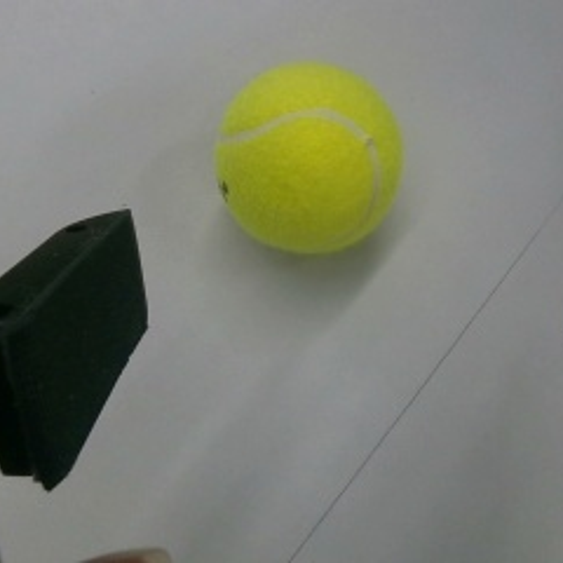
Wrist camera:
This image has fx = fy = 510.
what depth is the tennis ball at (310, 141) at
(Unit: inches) ~5.9in.
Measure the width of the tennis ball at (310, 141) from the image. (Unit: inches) ~2.3in.
